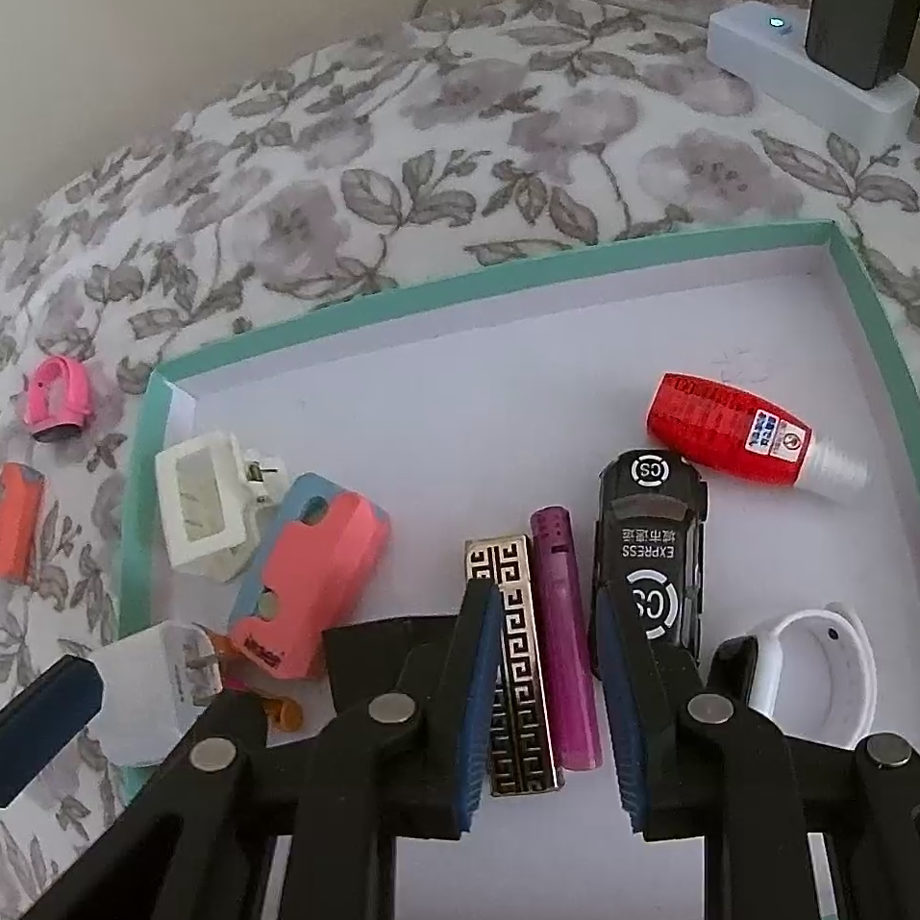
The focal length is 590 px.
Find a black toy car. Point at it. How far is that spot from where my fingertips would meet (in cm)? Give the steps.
Where the fingertips would meet: pixel (544, 604), depth ≈ 12.9 cm
Black toy car: pixel (648, 551), depth ≈ 16.0 cm
Ahead = object depth - fingertip depth = 16.0 - 12.9 = 3.1 cm
Right of the fingertips ≈ 2.9 cm
Down from the fingertips ≈ -0.6 cm
Total distance = √(ahead² + right² + down²) = √(3.1² + 2.9² + (-0.6)²) = 4.3 cm
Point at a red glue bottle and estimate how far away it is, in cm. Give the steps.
Pixel: (732, 436)
Edges: (744, 482), (773, 402)
Apparent size = √((773 - 744)² + (482 - 402)²) = 85 px
Physical size ≈ 2.7 cm
Distance = focal length × physical size / apparent size = 590 × 2.7 / 85 = 18.7 cm
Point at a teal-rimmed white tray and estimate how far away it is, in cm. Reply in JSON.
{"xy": [903, 379], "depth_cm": 16.8}
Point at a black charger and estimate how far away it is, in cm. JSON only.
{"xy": [861, 19], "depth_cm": 18.7}
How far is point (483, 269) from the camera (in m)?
0.208
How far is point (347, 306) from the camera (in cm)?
21.5
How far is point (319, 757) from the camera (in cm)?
6.9
